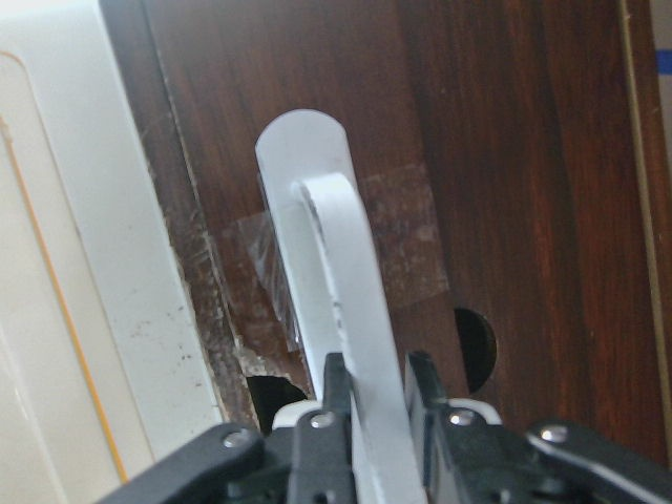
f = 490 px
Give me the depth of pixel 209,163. 17.0 cm
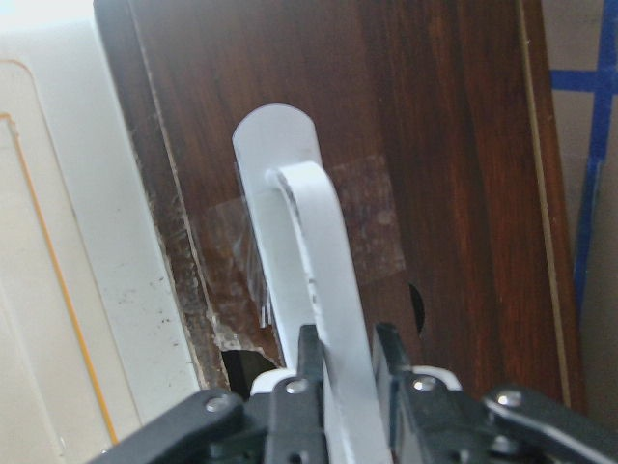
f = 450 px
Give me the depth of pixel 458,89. 21.9 cm
